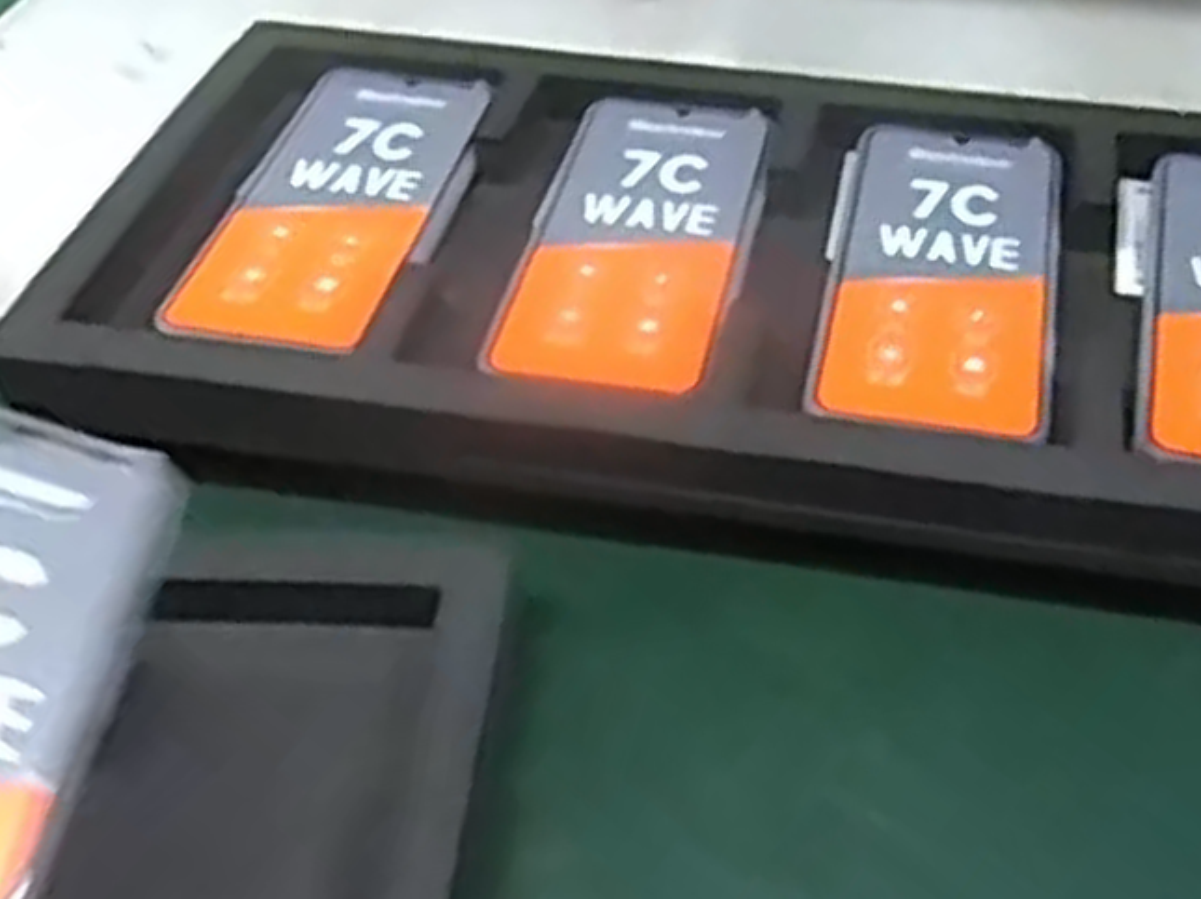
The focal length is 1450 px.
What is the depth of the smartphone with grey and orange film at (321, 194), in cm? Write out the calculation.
Edge pixels: (156, 324), (489, 87)
True span ≈ 15.2 cm
Span in pixels = √((489 - 156)² + (324 - 87)²) = 409 px
Depth = focal length · true span / span in pixels = 1450 · 15.2 / 409 = 53.9 cm
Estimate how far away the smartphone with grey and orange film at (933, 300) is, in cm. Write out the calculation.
Edge pixels: (954, 134), (921, 428)
True span ≈ 10.5 cm
Span in pixels = √((954 - 921)² + (428 - 134)²) = 296 px
Depth = focal length · true span / span in pixels = 1450 · 10.5 / 296 = 51.4 cm
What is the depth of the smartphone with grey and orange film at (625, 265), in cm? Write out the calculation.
Edge pixels: (691, 106), (584, 384)
True span ≈ 10.8 cm
Span in pixels = √((691 - 584)² + (384 - 106)²) = 298 px
Depth = focal length · true span / span in pixels = 1450 · 10.8 / 298 = 52.6 cm
